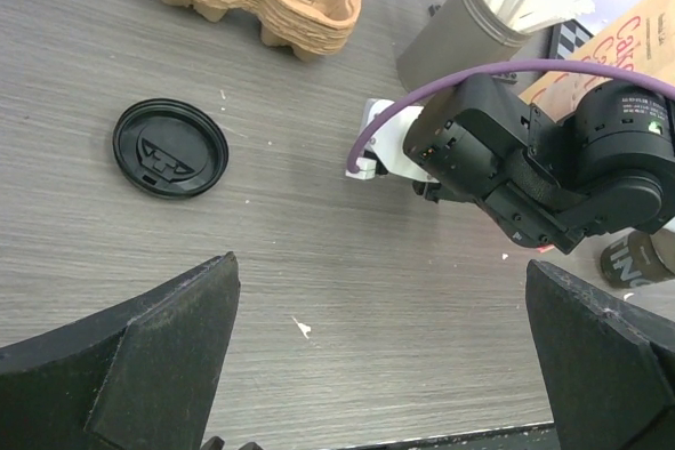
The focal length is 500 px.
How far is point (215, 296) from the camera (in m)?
0.131
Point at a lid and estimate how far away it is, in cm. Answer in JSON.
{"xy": [169, 139], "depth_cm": 43.3}
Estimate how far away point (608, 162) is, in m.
0.266
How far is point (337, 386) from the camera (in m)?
0.426
